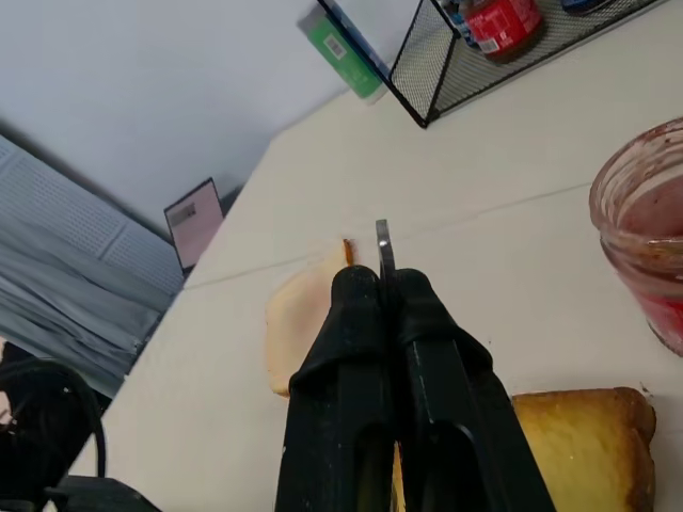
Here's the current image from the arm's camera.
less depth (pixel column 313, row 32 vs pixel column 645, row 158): Pixel column 645, row 158
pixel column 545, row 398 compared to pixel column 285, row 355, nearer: Pixel column 545, row 398
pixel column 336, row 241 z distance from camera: 0.40 m
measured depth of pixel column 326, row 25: 0.52 m
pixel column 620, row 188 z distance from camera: 0.15 m
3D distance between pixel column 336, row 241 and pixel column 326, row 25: 0.30 m
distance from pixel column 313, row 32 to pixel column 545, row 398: 0.50 m
